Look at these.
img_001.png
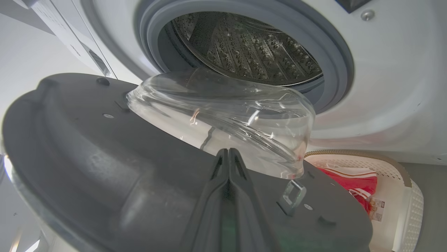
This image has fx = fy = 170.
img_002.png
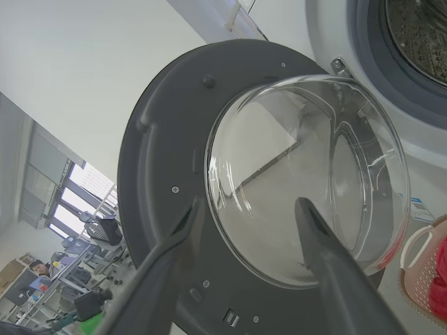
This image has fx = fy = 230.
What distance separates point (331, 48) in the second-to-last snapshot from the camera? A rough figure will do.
16 centimetres.
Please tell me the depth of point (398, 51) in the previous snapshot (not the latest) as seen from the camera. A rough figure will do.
14 centimetres.
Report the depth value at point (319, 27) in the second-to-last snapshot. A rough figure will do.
15 centimetres.
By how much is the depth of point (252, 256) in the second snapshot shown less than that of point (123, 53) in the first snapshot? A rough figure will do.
6 centimetres.
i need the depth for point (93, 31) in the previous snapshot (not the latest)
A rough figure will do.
25 centimetres.
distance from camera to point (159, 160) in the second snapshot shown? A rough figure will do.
23 centimetres.
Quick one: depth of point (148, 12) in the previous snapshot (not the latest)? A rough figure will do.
19 centimetres.
